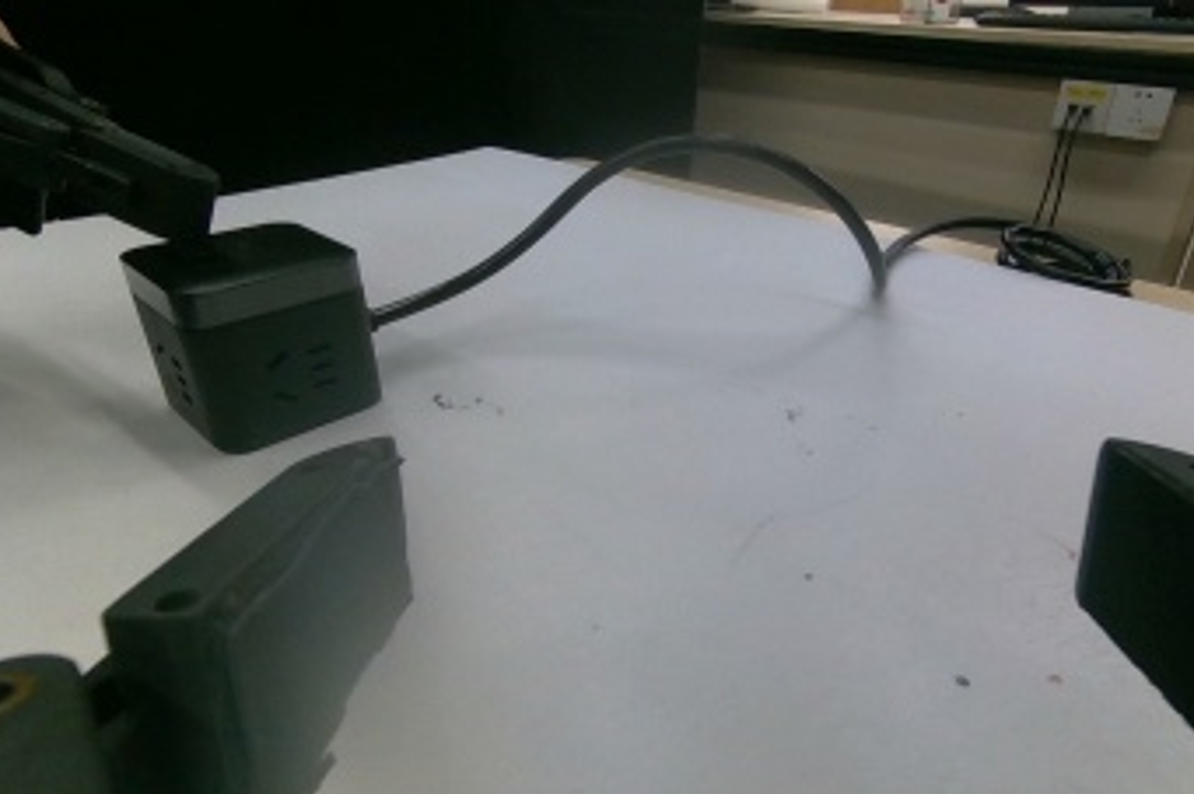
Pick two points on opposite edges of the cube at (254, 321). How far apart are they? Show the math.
Real span ≈ 7.2 cm
Edge pixels: (232, 231), (284, 438)
Span in the image = sqrt((284 - 232)^2 + (438 - 231)^2) = 213 px
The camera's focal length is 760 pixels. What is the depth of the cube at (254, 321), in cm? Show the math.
Distance from the camera = focal length * real span / span in the image = 760 * 7.2 / 213 = 25.7 cm
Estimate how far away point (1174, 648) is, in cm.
8.2
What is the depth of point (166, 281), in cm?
22.5
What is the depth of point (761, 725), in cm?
16.5
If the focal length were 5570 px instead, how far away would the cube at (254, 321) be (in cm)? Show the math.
Distance from the camera = focal length * real span / span in the image = 5570 * 7.2 / 213 = 188.3 cm
